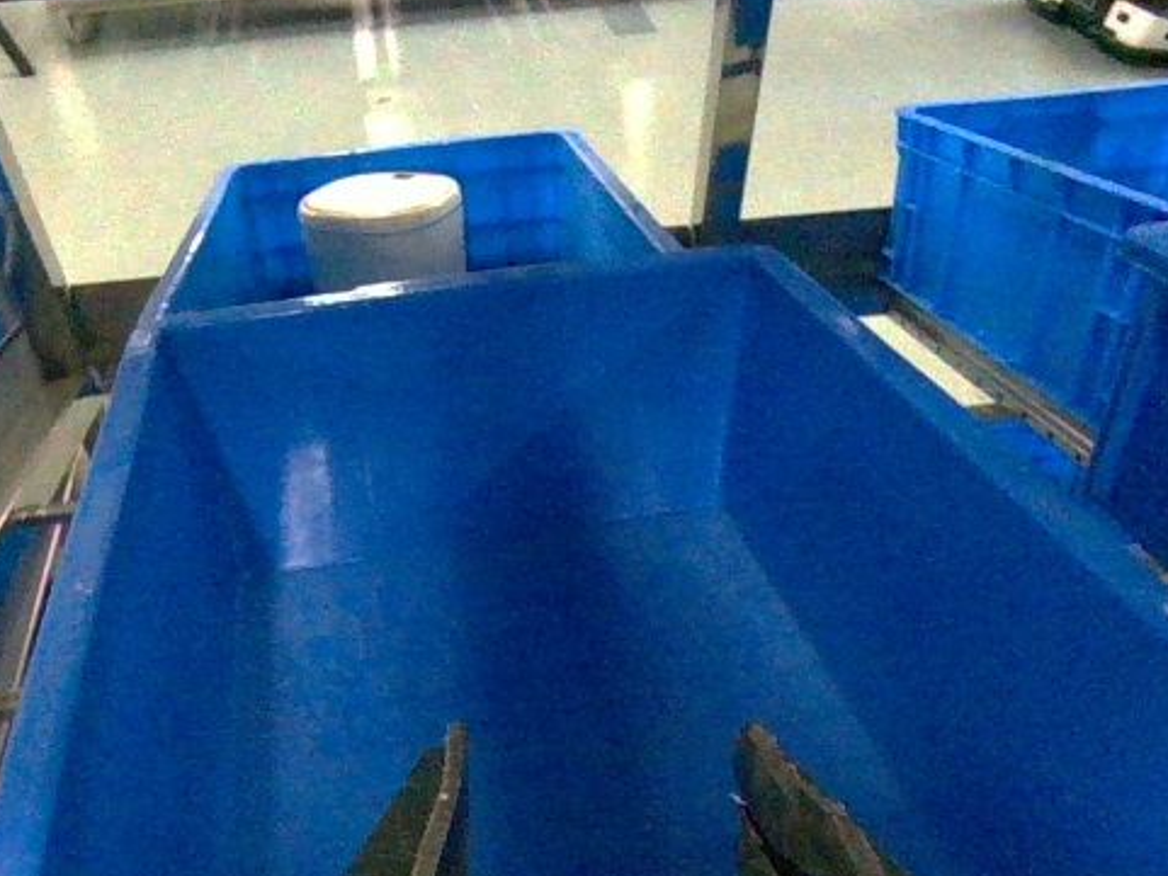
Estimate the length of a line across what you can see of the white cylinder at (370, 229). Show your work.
Physical span ≈ 13.5 cm
Opposite edges: (305, 239), (461, 216)
Span in pixels = √((461 - 305)² + (239 - 216)²) = 158 px
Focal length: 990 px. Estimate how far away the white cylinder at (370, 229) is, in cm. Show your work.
Distance = focal length · physical span / span in pixels = 990 · 13.5 / 158 = 84.6 cm
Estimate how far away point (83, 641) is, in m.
0.315
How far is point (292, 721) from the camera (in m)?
0.520
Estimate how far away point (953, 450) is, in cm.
38.0
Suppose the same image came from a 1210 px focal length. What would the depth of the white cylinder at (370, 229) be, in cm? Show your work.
Distance = focal length · physical span / span in pixels = 1210 · 13.5 / 158 = 103.4 cm
